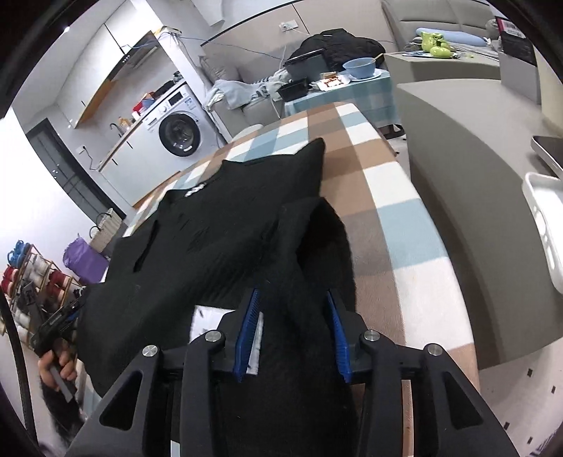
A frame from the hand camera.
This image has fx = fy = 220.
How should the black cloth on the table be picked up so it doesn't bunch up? Pinch it gently by an edge or corner and lift it slowly so the fabric hangs freely.
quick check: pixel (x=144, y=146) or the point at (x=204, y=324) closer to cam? The point at (x=204, y=324)
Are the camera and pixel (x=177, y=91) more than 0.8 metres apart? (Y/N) Y
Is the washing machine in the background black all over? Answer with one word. No
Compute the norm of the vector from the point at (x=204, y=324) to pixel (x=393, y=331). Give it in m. 0.16 metres
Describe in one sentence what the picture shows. A gripper with blue fingertips is over a black garment spread on a table with a checkered cloth, with a washing machine and other household things in the background.
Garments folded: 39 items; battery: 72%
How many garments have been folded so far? So far, 39 garments have been folded.
